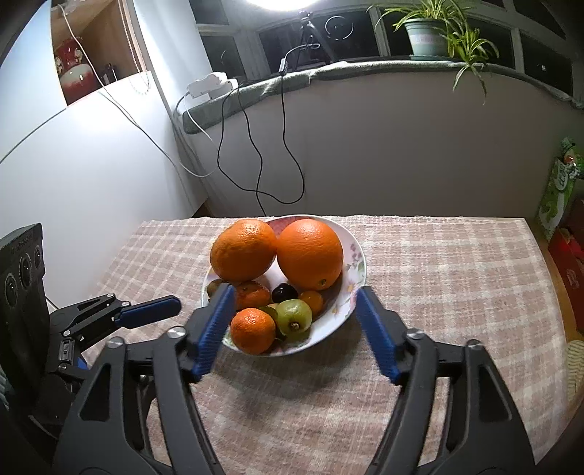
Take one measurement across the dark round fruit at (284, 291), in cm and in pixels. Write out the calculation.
True span ≈ 2.4 cm
Opposite edges: (271, 295), (294, 289)
Span in the image = sqrt((294 - 271)^2 + (295 - 289)^2) = 24 px
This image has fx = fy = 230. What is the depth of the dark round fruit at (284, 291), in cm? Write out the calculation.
Distance from the camera = focal length * true span / span in the image = 230 * 2.4 / 24 = 23.0 cm
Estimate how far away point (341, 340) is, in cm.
18.6
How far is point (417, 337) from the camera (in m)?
0.068
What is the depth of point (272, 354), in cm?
15.8
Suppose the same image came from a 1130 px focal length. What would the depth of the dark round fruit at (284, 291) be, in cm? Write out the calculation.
Distance from the camera = focal length * true span / span in the image = 1130 * 2.4 / 24 = 113.0 cm
